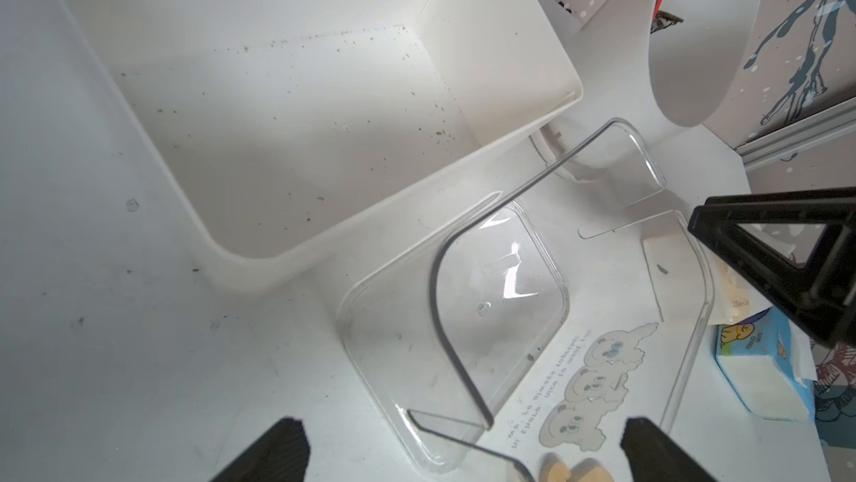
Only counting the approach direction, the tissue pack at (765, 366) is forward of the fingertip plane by 8 in.
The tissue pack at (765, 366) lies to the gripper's right.
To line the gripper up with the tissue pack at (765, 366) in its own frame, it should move 13 in to the right and 8 in down.
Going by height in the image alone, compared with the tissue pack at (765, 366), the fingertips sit lower.
